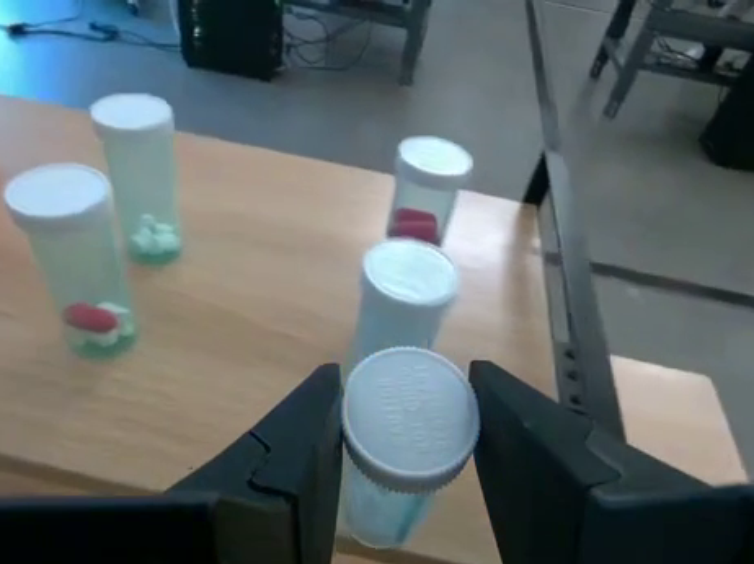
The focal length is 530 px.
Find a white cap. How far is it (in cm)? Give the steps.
Pixel: (408, 401)
Edge pixels: (410, 348), (410, 493)
Apparent span = 493 - 348 = 145 px
Physical span: about 2.5 cm
Depth = focal length * physical span / apparent span = 530 * 2.5 / 145 = 9.1 cm
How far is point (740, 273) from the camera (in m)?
2.024
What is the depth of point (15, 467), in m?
0.158
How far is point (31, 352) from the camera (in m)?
0.180
